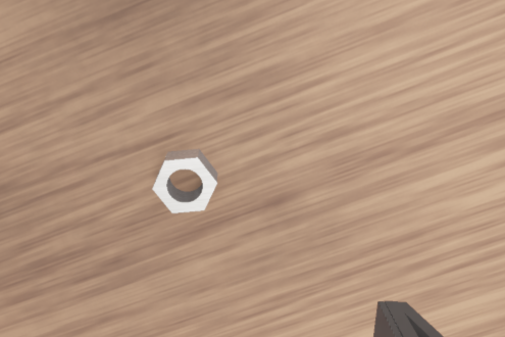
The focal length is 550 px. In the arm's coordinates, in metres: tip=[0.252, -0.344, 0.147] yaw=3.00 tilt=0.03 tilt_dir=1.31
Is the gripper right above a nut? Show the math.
Nut: at (180, 196)
Spot straight below the gripper: (191, 165)
Offset right in the image ≈ -0.004 m
Offset up in the image ≈ -0.013 m
Image right, in the arm's axes = (cos(yaw), sin(yaw)) = (cos(3.00), sin(3.00)) = (-0.990, 0.141)
Image up, in the arm's axes = (-sin(yaw), cos(yaw)) = (-0.141, -0.990)
Move = offset right · image right + offset up · image up = -0.004 · (-0.990, 0.141) + (-0.013) · (-0.141, -0.990) = (0.006, 0.012) m
Goal = tip + move = (0.252, -0.344) + (0.006, 0.012) = (0.258, -0.332) m
Distance to move = √(0.006² + 0.012²) = 0.013 m
Lined up (within 0.02 m)? 0.013 < 0.02, so yes
